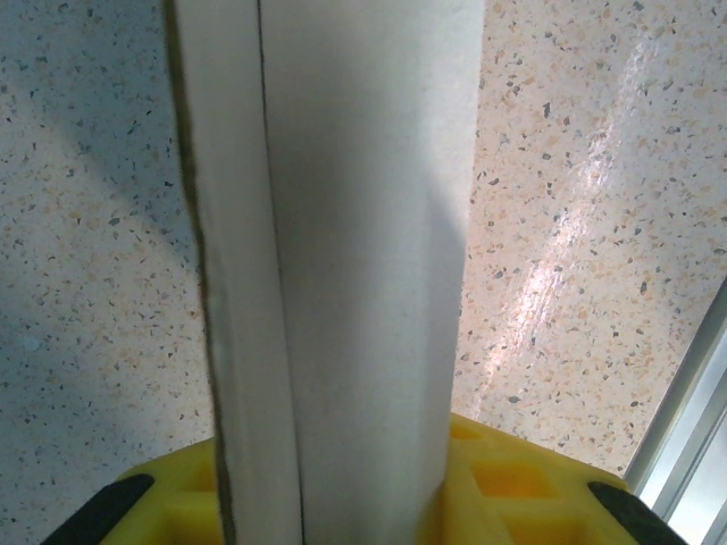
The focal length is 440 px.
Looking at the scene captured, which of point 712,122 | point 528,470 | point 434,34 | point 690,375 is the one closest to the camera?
point 434,34

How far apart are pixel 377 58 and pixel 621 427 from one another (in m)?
0.214

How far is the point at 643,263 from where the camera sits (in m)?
0.184

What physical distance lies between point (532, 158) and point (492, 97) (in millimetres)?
29

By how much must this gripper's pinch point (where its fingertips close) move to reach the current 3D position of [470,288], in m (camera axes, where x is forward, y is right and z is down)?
(0.096, 0.045, -0.027)

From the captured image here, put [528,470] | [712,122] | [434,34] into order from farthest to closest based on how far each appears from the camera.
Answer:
1. [712,122]
2. [528,470]
3. [434,34]

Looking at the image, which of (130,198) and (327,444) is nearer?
(327,444)

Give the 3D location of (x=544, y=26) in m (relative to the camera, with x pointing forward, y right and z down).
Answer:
(0.167, 0.069, -0.094)

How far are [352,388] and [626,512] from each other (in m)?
0.039

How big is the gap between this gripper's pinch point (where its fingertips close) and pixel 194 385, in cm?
13.7

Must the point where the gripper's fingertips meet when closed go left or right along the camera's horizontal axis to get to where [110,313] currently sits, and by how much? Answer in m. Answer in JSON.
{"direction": "left", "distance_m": 0.115}

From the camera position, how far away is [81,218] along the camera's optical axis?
18.9 cm

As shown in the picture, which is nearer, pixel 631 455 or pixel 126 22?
pixel 126 22

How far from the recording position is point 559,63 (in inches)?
6.69

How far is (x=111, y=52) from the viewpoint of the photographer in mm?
175

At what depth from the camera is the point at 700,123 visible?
6.79 inches

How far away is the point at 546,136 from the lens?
6.91 inches

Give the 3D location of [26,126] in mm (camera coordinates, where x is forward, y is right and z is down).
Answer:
(182, -140, -60)

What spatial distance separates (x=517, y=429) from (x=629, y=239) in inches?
3.82

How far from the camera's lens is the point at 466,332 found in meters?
0.193

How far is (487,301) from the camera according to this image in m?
0.190

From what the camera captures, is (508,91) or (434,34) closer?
(434,34)

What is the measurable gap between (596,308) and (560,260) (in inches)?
1.07

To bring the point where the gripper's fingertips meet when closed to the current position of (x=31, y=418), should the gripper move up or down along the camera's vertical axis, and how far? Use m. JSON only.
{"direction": "down", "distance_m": 0.036}

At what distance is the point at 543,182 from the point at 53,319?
22.2cm

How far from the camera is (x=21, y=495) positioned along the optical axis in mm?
218

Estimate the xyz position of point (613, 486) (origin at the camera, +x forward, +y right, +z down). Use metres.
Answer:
(0.062, 0.036, 0.030)
